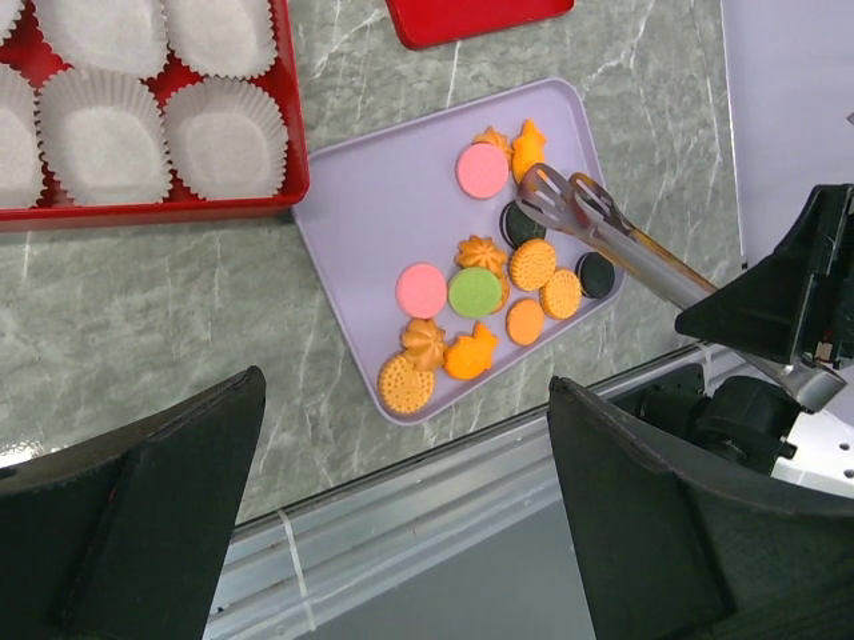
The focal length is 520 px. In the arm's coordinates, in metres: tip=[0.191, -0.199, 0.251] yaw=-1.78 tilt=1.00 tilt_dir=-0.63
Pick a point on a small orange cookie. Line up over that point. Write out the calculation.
Small orange cookie: at (562, 292)
Going straight down, the gripper lands at: (226, 345)
Offset right in the picture: about 0.295 m
Offset up in the picture: about 0.045 m
Picture right, in the arm's axes = (cos(yaw), sin(yaw)) = (cos(-1.78), sin(-1.78)) = (-0.208, -0.978)
Picture up, in the arm's axes = (-sin(yaw), cos(yaw)) = (0.978, -0.208)
Move = offset right * picture right + offset up * picture up = 0.295 * (-0.208, -0.978) + 0.045 * (0.978, -0.208) = (-0.017, -0.298) m
New position = tip + move = (0.191, -0.199) + (-0.017, -0.298) = (0.174, -0.497) m
Length of the move = sqrt((-0.017)^2 + (-0.298)^2) = 0.298 m
Lined up to begin with (within 0.02 m)? 0.298 >= 0.02, so no
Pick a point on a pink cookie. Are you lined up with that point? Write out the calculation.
Pink cookie: at (482, 166)
Going straight down, the gripper lands at: (226, 345)
Offset right in the picture: about 0.198 m
Offset up in the picture: about 0.147 m
Picture right, in the arm's axes = (cos(yaw), sin(yaw)) = (cos(-1.78), sin(-1.78)) = (-0.208, -0.978)
Picture up, in the arm's axes = (-sin(yaw), cos(yaw)) = (0.978, -0.208)
Move = offset right * picture right + offset up * picture up = 0.198 * (-0.208, -0.978) + 0.147 * (0.978, -0.208) = (0.103, -0.224) m
New position = tip + move = (0.191, -0.199) + (0.103, -0.224) = (0.294, -0.423) m
Length of the move = sqrt(0.103^2 + (-0.224)^2) = 0.247 m
Lined up (within 0.02 m)? 0.247 >= 0.02, so no
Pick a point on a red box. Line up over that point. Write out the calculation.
Red box: at (24, 52)
Going straight down, the gripper lands at: (226, 345)
Offset right in the picture: about -0.109 m
Offset up in the picture: about 0.160 m
Picture right, in the arm's axes = (cos(yaw), sin(yaw)) = (cos(-1.78), sin(-1.78)) = (-0.208, -0.978)
Picture up, in the arm's axes = (-sin(yaw), cos(yaw)) = (0.978, -0.208)
Move = offset right * picture right + offset up * picture up = -0.109 * (-0.208, -0.978) + 0.160 * (0.978, -0.208) = (0.179, 0.073) m
New position = tip + move = (0.191, -0.199) + (0.179, 0.073) = (0.370, -0.126) m
Length of the move = sqrt(0.179^2 + 0.073^2) = 0.193 m
Lined up to begin with (within 0.02 m)? 0.193 >= 0.02, so no
